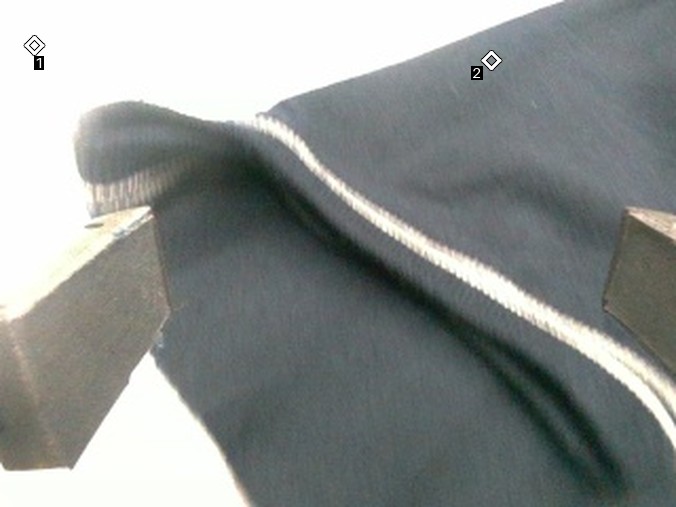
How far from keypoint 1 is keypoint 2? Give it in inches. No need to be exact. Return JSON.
{"estimate_in": 10}

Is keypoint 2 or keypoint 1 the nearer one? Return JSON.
{"estimate": "keypoint 1"}

